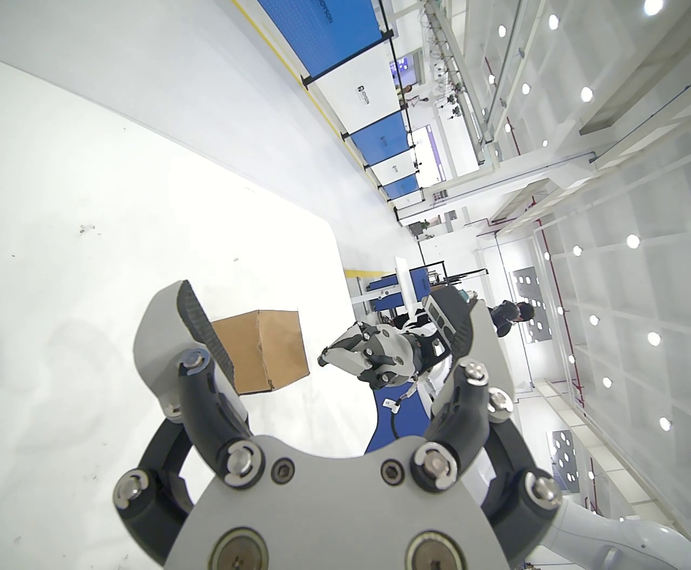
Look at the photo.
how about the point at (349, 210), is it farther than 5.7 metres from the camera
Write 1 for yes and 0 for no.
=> 0
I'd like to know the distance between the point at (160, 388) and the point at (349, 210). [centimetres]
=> 376.0 centimetres
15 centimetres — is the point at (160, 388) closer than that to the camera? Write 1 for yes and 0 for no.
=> 1
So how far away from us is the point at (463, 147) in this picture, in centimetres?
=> 580.3 centimetres
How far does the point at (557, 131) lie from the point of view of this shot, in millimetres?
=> 4464 millimetres
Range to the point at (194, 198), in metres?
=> 0.326 metres
